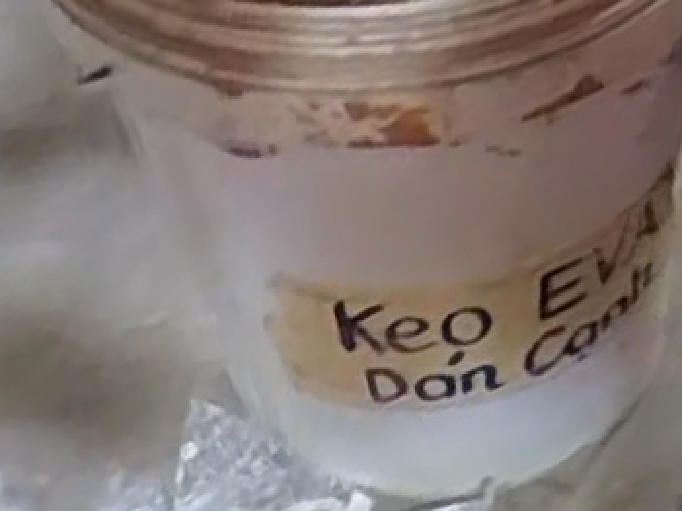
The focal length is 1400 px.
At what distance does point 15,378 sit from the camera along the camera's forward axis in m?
0.850

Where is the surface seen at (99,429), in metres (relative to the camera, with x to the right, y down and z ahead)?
(-0.135, 0.098, 0.829)

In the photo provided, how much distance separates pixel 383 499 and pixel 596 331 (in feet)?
0.546

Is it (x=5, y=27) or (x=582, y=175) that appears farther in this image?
(x=5, y=27)

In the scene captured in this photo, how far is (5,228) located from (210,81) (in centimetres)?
45.2

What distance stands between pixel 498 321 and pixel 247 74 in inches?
7.54

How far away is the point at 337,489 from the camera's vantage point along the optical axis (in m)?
0.780

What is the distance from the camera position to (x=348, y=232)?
0.612m

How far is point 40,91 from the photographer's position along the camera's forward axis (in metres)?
0.982

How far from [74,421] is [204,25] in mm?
379

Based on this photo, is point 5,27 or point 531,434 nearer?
point 531,434

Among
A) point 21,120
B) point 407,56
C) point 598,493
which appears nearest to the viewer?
point 407,56

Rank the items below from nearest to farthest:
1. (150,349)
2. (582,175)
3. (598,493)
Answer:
(582,175)
(598,493)
(150,349)

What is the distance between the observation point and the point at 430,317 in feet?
2.085

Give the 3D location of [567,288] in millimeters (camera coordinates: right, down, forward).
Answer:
(106, 16, 648)

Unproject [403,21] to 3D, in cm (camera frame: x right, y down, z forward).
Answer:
(2.2, -8.2, 49.1)

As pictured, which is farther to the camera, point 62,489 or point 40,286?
point 40,286

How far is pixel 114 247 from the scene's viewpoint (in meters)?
0.921

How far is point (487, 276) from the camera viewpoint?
0.618 m

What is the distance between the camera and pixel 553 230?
0.613m

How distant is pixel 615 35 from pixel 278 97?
12.7cm

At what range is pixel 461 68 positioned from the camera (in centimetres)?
50.2

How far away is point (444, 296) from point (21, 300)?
35.9 centimetres
